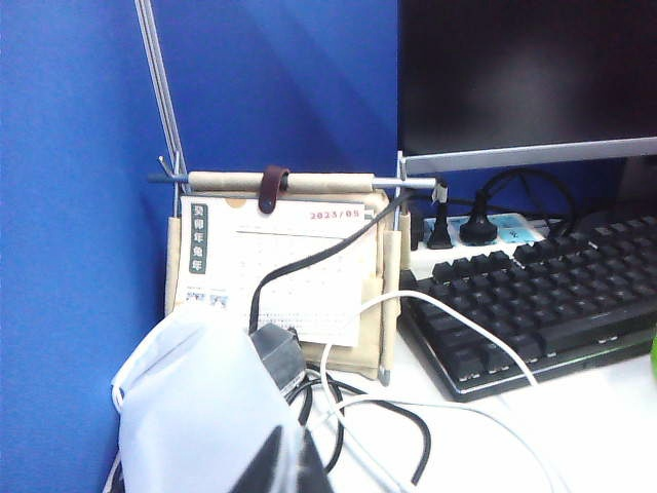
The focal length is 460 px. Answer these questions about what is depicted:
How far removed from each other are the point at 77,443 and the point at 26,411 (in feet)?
0.18

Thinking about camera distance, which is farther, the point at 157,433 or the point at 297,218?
the point at 297,218

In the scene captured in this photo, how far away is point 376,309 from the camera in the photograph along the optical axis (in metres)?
0.36

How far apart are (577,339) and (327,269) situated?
7.77 inches

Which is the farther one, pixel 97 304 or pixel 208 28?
pixel 208 28

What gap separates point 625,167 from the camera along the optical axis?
53.2cm

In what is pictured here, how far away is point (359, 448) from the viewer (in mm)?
315

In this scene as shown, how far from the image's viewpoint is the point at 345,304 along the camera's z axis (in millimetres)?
363

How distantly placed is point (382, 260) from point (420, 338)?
0.259ft

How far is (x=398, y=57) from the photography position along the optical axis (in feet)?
1.23

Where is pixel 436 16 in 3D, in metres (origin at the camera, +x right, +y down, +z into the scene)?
(0.077, -0.177, 0.360)

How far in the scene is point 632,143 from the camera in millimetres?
414

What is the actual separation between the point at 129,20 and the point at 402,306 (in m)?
0.37

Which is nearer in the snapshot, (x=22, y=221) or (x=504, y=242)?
(x=22, y=221)

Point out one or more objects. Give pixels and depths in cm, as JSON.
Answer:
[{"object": "calendar", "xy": [265, 241], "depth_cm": 37.7}]

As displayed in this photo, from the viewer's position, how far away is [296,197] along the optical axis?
37.2 centimetres

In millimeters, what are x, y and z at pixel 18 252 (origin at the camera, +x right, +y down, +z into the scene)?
(-166, 2, 244)

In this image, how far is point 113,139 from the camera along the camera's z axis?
1.242ft
